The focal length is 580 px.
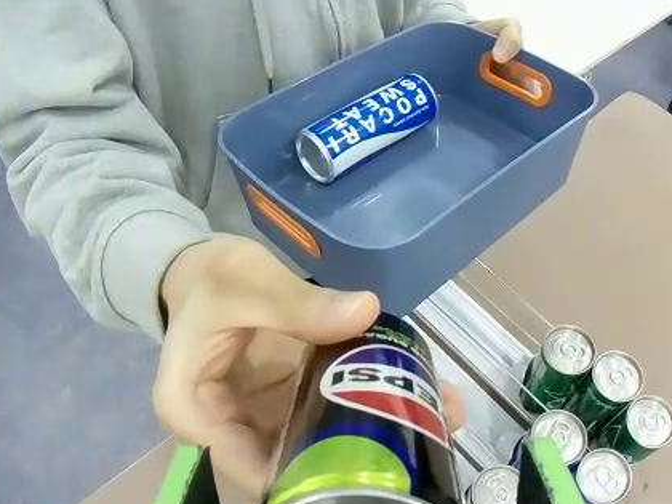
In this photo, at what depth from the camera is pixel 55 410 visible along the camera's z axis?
1581mm

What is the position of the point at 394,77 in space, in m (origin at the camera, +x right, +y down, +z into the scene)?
(0.055, -0.169, 0.538)

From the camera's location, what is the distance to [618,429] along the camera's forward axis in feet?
1.54

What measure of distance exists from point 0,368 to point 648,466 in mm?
1860

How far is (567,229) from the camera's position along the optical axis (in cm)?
75.1

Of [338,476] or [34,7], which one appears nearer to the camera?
[338,476]

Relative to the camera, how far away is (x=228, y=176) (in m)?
0.58

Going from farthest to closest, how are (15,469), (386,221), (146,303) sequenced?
(15,469)
(386,221)
(146,303)

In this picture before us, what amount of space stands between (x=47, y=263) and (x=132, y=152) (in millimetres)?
1770

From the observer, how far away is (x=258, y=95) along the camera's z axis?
530 millimetres

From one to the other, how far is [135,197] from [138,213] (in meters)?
0.03

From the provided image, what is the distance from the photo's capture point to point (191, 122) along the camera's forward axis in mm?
518

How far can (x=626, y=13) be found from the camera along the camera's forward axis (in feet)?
3.51

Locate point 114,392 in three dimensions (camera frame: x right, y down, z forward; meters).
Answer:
(-0.669, 0.415, 1.607)

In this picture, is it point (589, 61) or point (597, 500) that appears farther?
point (589, 61)

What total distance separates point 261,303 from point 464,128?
0.40 m

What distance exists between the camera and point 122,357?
1.68 meters
